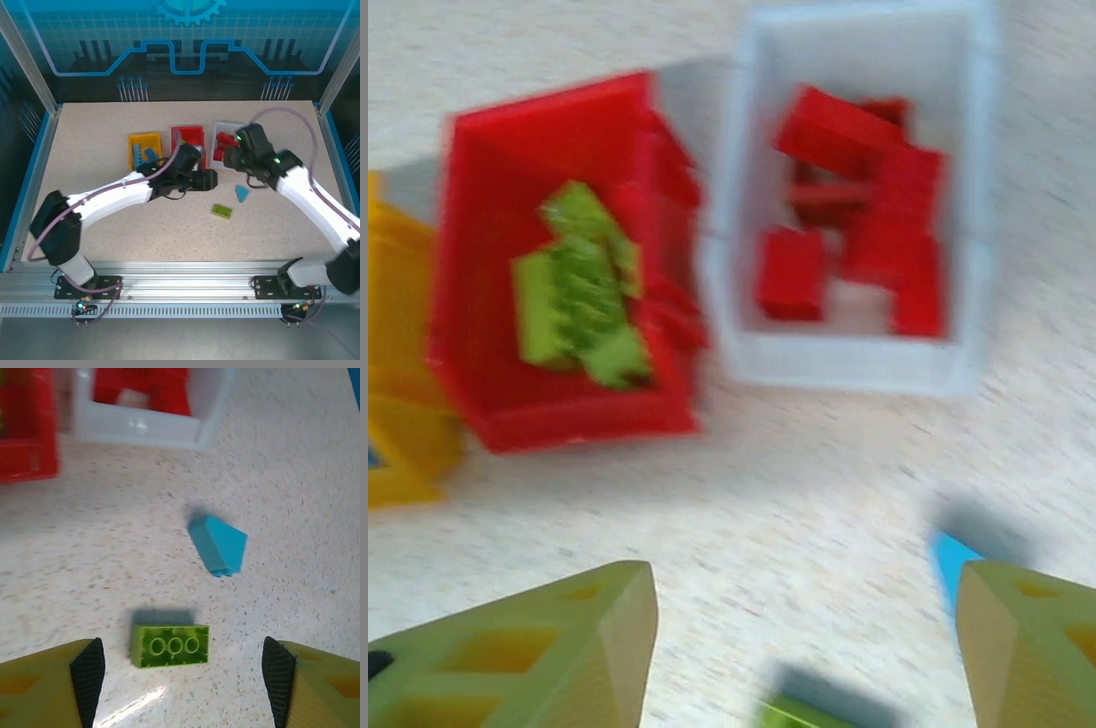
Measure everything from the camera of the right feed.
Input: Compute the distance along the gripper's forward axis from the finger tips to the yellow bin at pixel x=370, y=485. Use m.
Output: 0.188 metres.
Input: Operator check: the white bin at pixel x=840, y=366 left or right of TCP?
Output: Right, I think.
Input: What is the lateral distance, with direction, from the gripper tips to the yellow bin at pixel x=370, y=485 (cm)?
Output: It's 23.3 centimetres to the left.
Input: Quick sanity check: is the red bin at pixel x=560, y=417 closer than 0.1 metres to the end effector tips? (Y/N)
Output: N
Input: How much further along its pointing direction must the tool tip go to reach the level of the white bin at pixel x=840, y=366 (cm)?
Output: Looks like 18.2 centimetres.
